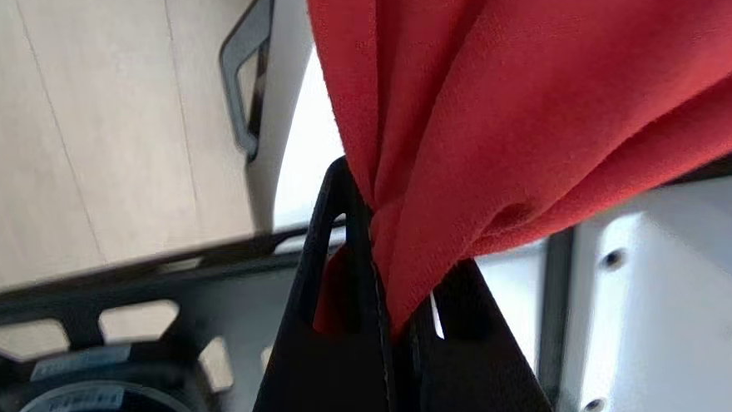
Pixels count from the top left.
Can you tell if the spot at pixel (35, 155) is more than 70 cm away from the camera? yes
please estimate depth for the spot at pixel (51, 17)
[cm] about 76.4 cm
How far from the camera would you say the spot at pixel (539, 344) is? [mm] about 302 mm
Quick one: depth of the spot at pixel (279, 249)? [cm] about 25.3 cm
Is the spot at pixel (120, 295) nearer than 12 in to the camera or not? yes
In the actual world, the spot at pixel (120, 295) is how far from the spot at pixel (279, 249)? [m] about 0.073 m
